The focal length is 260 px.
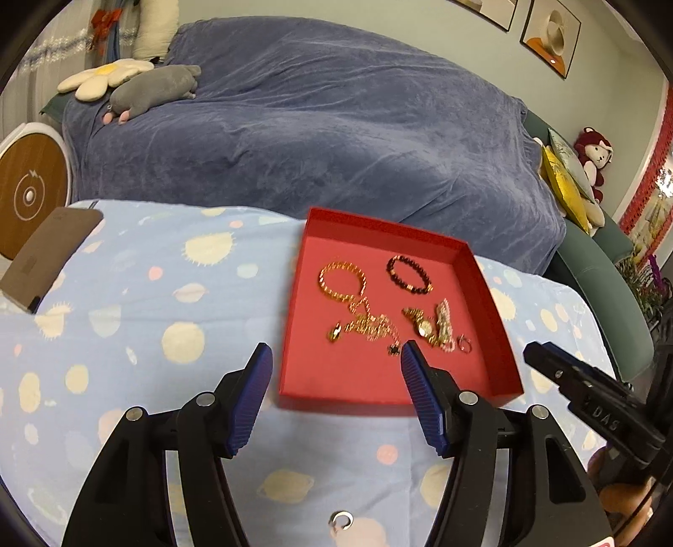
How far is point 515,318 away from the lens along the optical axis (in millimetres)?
353

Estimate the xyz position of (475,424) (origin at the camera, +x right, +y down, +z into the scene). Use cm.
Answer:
(4.0, 4.1, 6.0)

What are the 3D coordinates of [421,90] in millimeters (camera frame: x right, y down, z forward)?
(382, -879, 909)

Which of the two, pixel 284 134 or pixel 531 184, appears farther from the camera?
pixel 531 184

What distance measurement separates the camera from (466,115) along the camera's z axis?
3.233ft

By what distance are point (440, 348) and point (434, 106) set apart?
1.16 metres

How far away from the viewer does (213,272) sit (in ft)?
0.91

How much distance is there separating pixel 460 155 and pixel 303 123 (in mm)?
640

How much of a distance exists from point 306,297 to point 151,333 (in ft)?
0.57

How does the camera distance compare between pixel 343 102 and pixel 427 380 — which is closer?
pixel 427 380

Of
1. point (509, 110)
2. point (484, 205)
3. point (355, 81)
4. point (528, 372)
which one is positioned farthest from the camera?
point (509, 110)

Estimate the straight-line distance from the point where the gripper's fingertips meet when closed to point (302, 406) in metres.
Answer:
0.09

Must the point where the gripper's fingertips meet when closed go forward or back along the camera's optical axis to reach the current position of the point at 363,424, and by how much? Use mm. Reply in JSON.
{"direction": "forward", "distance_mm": 76}

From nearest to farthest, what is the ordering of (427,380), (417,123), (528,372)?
1. (427,380)
2. (528,372)
3. (417,123)

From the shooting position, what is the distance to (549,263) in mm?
920

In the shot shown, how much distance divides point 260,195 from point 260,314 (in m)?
0.59

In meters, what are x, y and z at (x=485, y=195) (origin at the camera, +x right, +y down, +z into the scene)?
(0.525, -0.314, 0.787)

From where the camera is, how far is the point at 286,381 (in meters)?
0.22

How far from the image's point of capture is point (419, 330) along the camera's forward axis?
0.925ft

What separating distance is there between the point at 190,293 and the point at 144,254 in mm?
101

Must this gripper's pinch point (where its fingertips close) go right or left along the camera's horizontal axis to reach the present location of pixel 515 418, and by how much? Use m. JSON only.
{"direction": "right", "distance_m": 0.061}

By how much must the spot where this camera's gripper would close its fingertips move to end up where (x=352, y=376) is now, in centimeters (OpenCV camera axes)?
(1.4, 5.4, 10.8)

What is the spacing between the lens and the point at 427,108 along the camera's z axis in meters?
0.93

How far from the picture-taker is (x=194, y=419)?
0.06 meters

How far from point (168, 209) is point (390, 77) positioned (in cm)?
108.6

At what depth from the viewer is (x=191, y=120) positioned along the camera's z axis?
62.3 centimetres

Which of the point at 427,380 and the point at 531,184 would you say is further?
the point at 531,184
